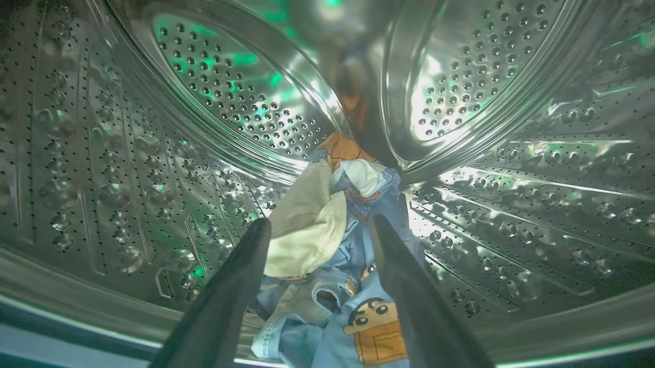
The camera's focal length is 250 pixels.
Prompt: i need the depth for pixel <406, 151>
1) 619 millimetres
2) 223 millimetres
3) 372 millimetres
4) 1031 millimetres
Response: 3

